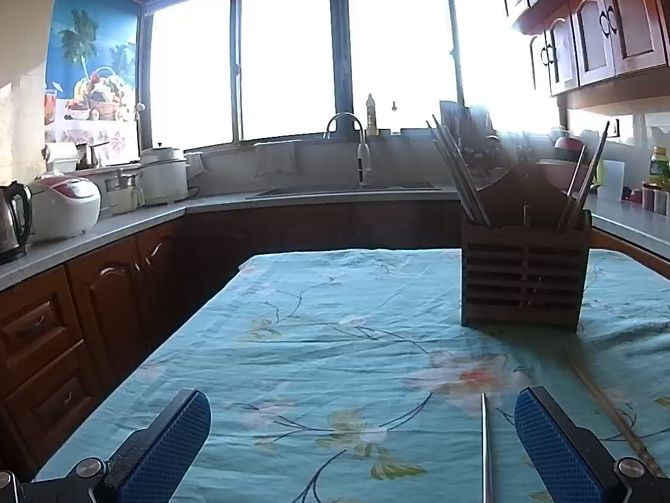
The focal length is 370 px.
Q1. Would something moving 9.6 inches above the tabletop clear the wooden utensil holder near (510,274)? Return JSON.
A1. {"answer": true}

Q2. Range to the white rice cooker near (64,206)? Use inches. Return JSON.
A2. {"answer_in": 34.8}

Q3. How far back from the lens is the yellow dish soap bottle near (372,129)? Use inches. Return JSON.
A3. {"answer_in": 71.5}

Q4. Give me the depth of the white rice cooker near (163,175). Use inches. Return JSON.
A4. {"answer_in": 65.3}

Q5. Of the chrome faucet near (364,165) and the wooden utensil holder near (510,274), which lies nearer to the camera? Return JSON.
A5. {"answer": "wooden utensil holder"}

